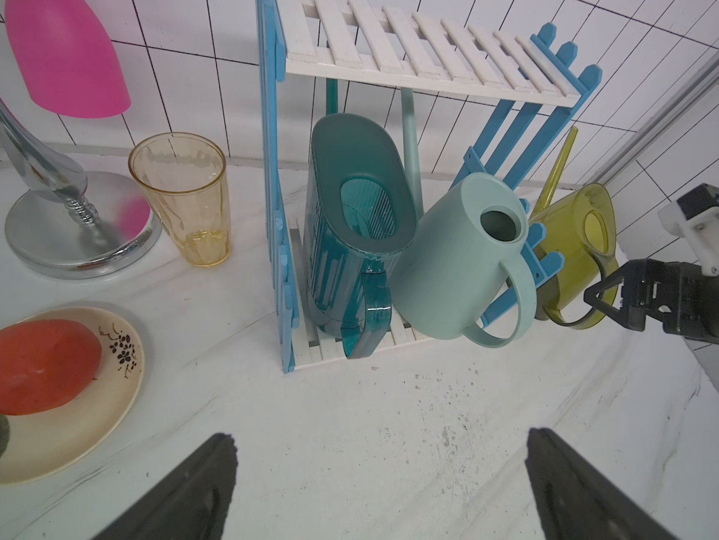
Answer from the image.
Prompt: Which sits further from the lens, the olive can at (573, 281) or the spot at (68, 474)?
Response: olive can at (573, 281)

Prompt: Give an estimate of the distance between the spot at (89, 345) and the olive can at (573, 281). Use millimetres. A rough figure will do. Number only.
Response: 538

Prompt: Which one is closer up, the spot at (490, 45) or the spot at (148, 298)?
Response: spot at (490, 45)

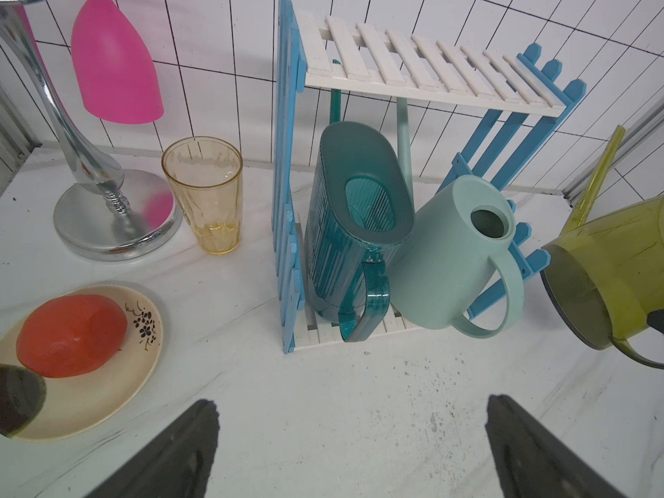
Prompt: Which sits further from the lens, the pale mint can at (443, 267) or the spot at (329, 339)?
Response: spot at (329, 339)

Prompt: Give an estimate of the distance between the dark teal can at (343, 225) and the pale mint can at (443, 267). Use millimetres. A rough figure will do. Number only.
Response: 150

Prompt: Which one is closer up, the dark teal can at (343, 225) or the translucent olive-green can at (620, 267)?
Response: dark teal can

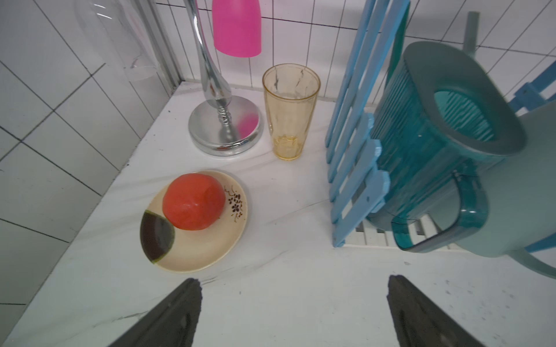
Prompt: Which sits further from the lens, the dark teal can at (436, 144) or the red fruit at (193, 200)?
Response: red fruit

Prompt: Give an estimate of the distance between the red fruit at (193, 200) and the dark teal can at (436, 144). Use millimetres. A rough figure will do. Number only.
Response: 266

Prompt: Which one is closer up, the plate at (204, 246) or the spot at (168, 121)?
Response: plate at (204, 246)

